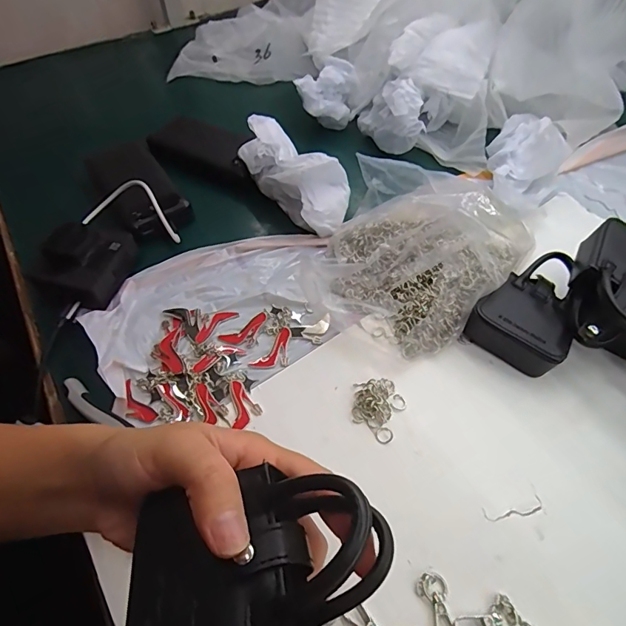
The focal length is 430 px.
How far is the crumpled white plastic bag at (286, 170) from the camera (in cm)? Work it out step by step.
Edge pixels: (240, 147), (346, 213)
True size ≈ 13.2 cm
Size in the image = √((346 - 240)² + (213 - 147)²) = 125 px
Distance from the camera = focal length × true size / size in the image = 430 × 13.2 / 125 = 45.4 cm
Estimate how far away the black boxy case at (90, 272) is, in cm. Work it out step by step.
Edge pixels: (30, 267), (134, 267)
True size ≈ 9.8 cm
Size in the image = 134 - 30 = 104 px
Distance from the camera = focal length × true size / size in the image = 430 × 9.8 / 104 = 40.5 cm
